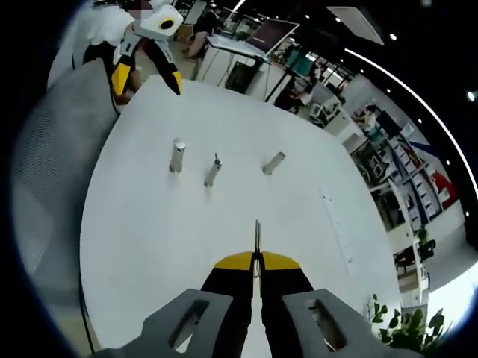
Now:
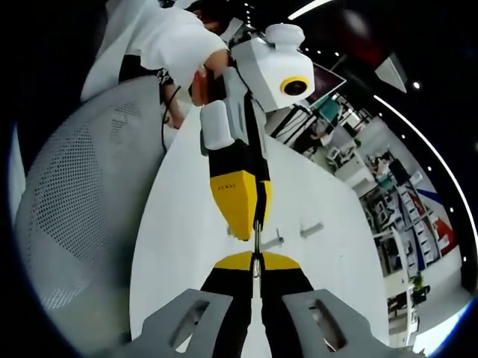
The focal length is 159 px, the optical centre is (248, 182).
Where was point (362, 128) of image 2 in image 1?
[345, 86]
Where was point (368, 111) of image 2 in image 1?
[348, 69]
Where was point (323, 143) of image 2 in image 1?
[304, 102]
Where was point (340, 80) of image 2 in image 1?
[293, 25]
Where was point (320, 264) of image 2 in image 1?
[294, 203]
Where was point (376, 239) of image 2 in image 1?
[373, 193]
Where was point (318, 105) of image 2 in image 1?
[290, 63]
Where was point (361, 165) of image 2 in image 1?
[348, 120]
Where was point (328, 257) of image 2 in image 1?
[305, 196]
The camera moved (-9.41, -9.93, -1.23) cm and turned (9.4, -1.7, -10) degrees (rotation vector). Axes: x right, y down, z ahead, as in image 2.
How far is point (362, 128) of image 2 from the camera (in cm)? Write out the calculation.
Same point in image 1: (345, 86)
Lens distortion: too large to triangulate
Depth ≈ 446.5 cm
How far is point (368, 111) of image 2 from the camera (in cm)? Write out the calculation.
Same point in image 1: (348, 69)
Lens distortion: too large to triangulate
Depth ≈ 418.5 cm
